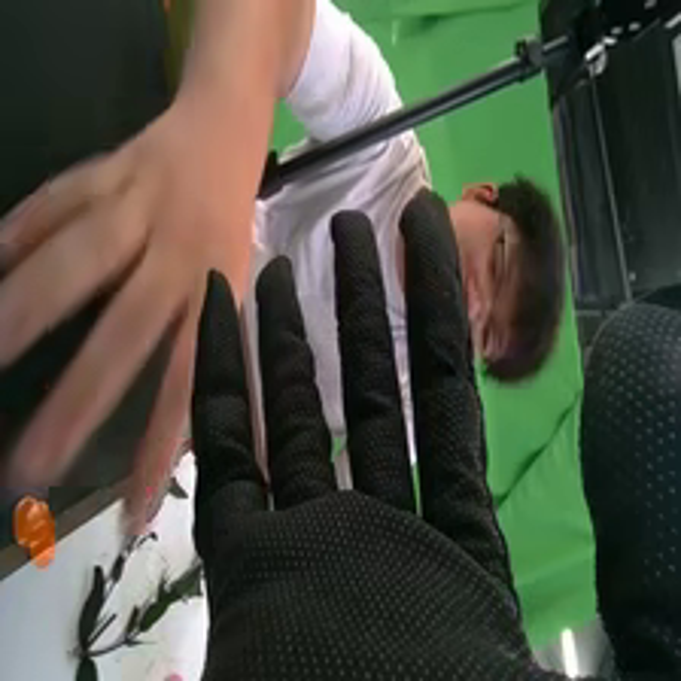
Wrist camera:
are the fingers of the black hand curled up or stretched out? stretched out
Between the dark leafy stem @ (153,612) and the surface at (649,247), which is at greater depth? I'd go with the surface at (649,247).
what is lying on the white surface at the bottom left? dark leafy stems
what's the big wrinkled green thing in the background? it's a green cloth backdrop, like a green screen.
what is distance of the surface at (527,521) to the camera Close to 1.38 m.
